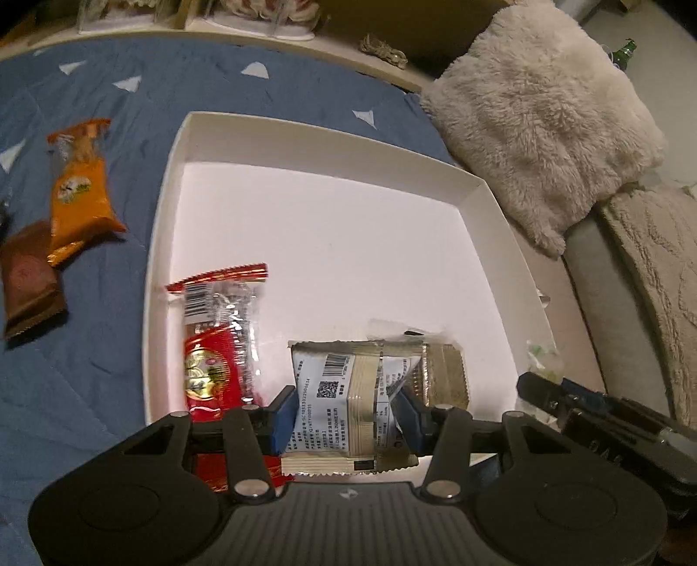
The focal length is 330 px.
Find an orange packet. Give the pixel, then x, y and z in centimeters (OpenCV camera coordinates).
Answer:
(81, 187), at (-18.2, -8.9, 15.3)

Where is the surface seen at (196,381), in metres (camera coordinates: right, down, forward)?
(-0.076, 0.032, 0.149)

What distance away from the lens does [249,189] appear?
9.71 inches

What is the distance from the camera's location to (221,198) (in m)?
0.23

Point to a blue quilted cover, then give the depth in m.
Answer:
(109,348), 0.159 m

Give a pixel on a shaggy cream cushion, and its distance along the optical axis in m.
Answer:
(545, 131), 0.347 m

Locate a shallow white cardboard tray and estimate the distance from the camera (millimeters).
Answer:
[475, 187], 343 millimeters

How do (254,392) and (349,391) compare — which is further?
(254,392)

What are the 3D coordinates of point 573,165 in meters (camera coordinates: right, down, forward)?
(0.342, -0.230, 0.361)

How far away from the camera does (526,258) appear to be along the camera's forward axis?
17.38 inches

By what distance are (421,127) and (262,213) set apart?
12.12 inches

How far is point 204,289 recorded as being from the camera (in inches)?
6.65

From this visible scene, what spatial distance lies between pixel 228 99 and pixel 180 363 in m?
0.28

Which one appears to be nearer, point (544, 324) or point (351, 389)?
point (351, 389)

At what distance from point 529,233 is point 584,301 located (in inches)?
6.96

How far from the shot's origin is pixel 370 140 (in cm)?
26.7

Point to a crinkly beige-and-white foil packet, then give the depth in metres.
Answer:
(349, 392), 0.136 metres

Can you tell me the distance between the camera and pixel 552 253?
0.48 meters

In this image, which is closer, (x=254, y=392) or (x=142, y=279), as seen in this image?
(x=254, y=392)

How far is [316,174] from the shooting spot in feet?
0.93

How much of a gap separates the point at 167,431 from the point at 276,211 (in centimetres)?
20.6

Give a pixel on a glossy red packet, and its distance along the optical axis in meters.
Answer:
(218, 344), 0.158 meters

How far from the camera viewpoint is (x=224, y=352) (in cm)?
15.8
